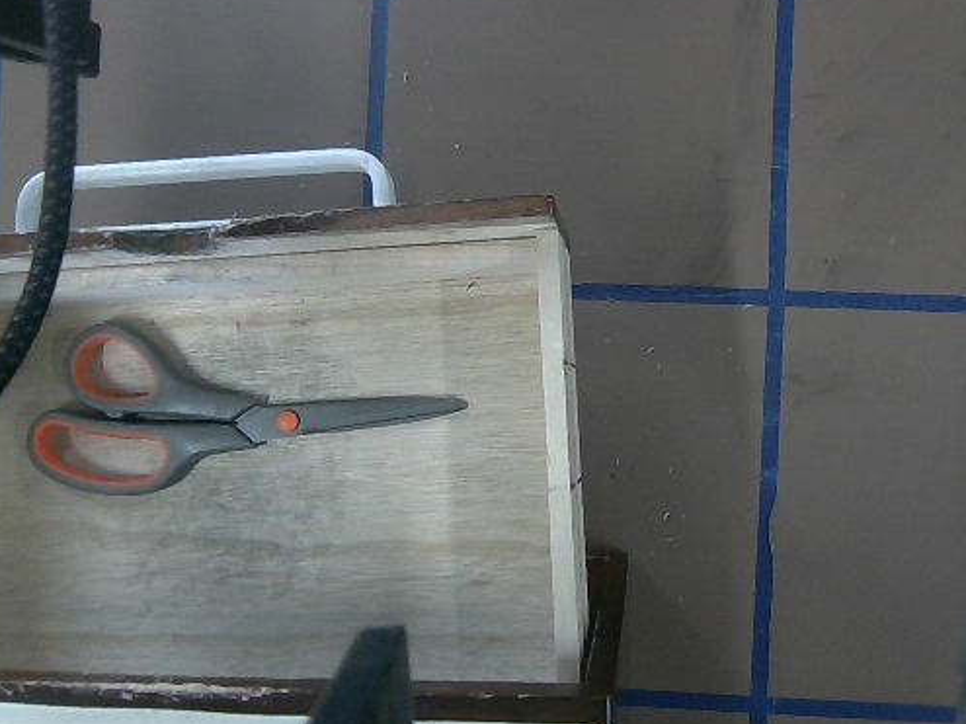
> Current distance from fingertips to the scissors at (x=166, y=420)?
34.1 cm
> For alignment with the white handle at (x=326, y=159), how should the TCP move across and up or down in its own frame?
left: 14.0 cm, up: 10.2 cm
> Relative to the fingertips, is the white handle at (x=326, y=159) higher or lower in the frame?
higher
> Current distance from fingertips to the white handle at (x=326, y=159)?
30.5 cm
